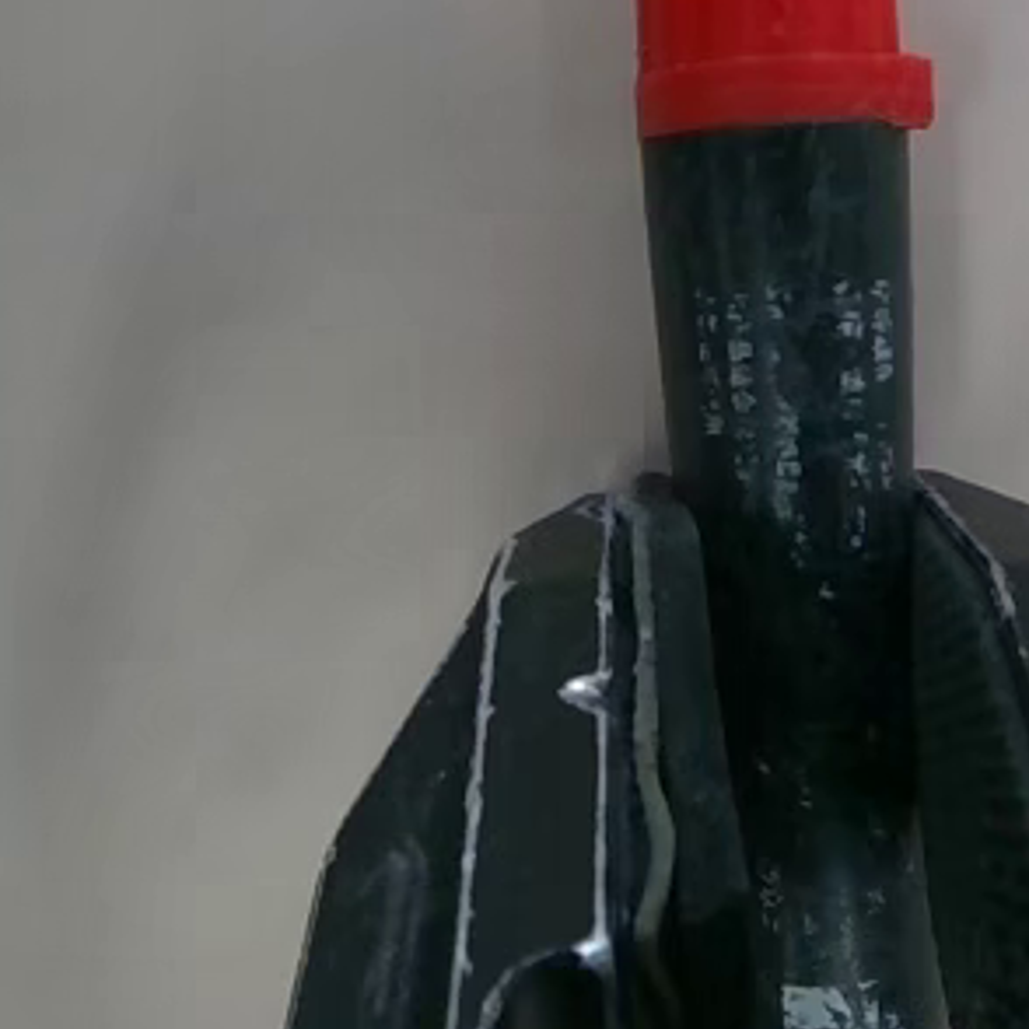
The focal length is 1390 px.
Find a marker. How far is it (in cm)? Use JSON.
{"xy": [778, 92], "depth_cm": 8.5}
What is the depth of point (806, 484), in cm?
8.7
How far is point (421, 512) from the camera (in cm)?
10.6
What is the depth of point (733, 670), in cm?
9.0
